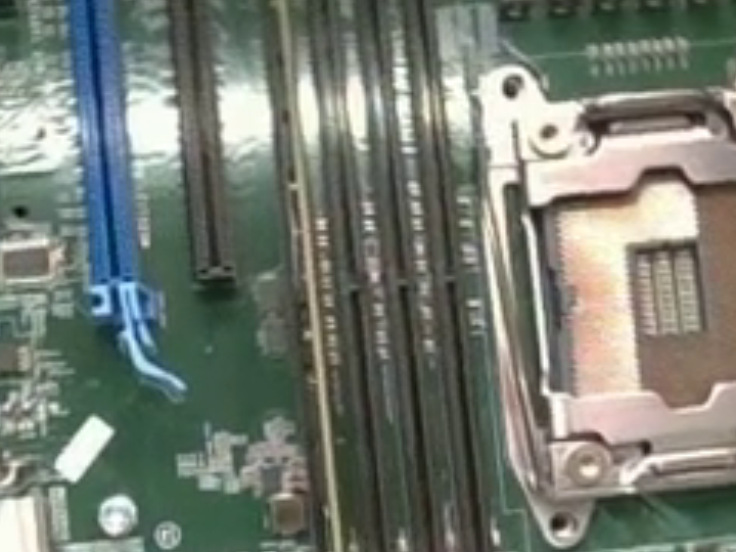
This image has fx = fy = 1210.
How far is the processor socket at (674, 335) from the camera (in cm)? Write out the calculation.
Physical size ≈ 8.5 cm
Endpoints: (648, 93), (691, 489)
Size in pixels = √((691 − 648)² + (489 − 93)²) = 398 px
Distance = focal length × physical size / size in pixels = 1210 × 8.5 / 398 = 25.8 cm
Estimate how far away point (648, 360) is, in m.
0.26
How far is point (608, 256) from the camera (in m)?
0.26
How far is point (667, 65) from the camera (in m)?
0.26
